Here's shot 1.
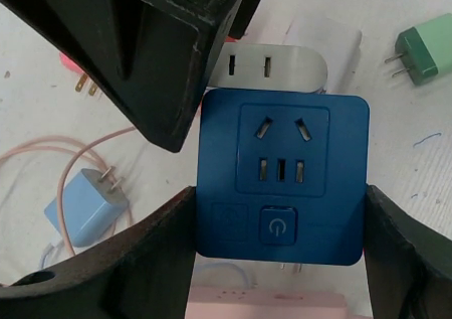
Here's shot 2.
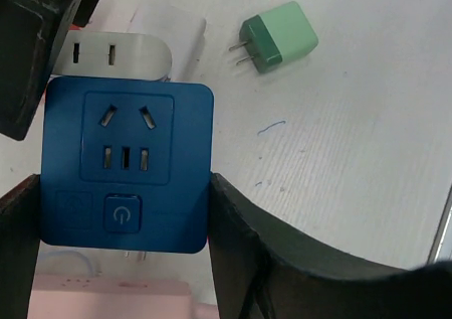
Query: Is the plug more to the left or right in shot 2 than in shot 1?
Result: left
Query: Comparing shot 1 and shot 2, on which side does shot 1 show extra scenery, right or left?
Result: left
